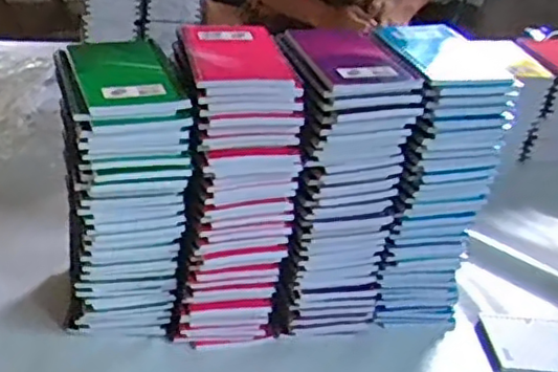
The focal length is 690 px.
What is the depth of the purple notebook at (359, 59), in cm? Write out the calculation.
Opposite edges: (278, 37), (422, 88)
True size ≈ 13.5 cm
Size in the image = √((422 − 278)² + (88 − 37)²) = 153 px
Depth = focal length × true size ÷ size in the image = 690 × 13.5 ÷ 153 = 60.9 cm
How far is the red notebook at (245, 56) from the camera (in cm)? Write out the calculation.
Opposite edges: (185, 62), (286, 58)
True size ≈ 8.9 cm
Size in the image = √((286 − 185)² + (62 − 58)²) = 101 px
Depth = focal length × true size ÷ size in the image = 690 × 8.9 ÷ 101 = 60.8 cm
